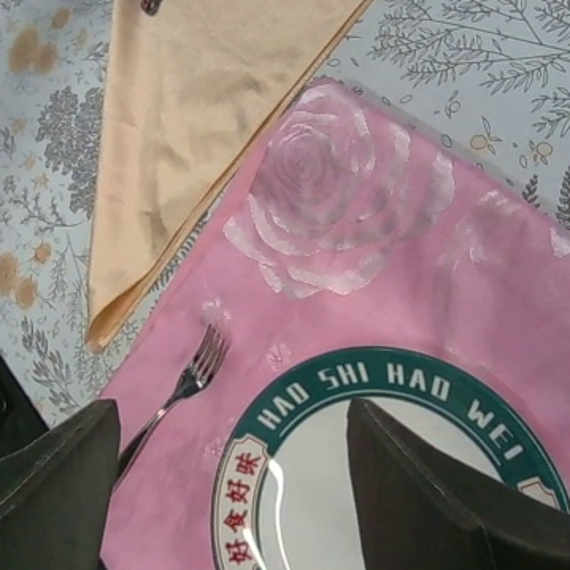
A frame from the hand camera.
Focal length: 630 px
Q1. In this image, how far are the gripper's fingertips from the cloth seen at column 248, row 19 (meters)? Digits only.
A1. 0.374

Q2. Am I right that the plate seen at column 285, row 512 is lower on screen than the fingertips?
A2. yes

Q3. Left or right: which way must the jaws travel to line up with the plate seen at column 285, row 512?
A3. right

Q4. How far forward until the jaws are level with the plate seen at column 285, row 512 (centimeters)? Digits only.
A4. 7.3

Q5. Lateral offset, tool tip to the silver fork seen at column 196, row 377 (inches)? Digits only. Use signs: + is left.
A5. +1.1

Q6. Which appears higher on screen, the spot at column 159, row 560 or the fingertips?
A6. the fingertips

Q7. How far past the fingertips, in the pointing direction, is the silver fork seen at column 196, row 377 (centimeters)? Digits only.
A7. 16.8

